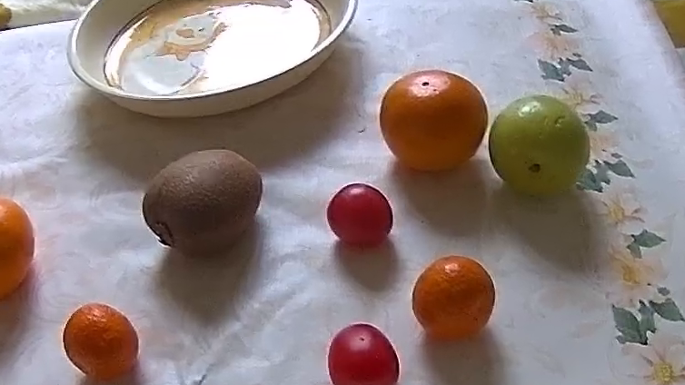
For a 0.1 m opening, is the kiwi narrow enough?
Yep.

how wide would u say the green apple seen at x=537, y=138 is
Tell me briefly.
0.052 m

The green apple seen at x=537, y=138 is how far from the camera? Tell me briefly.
Approximately 0.325 m.

